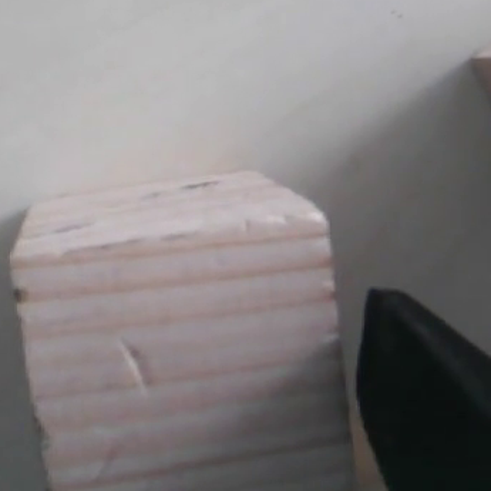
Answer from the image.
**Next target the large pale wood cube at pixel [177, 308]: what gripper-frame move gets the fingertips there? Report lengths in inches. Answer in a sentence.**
Seen from the gripper's frame, the fingertips reach the large pale wood cube at pixel [177, 308] by moving 0.0 inches to the left, 0.4 inches up and 0.3 inches back.

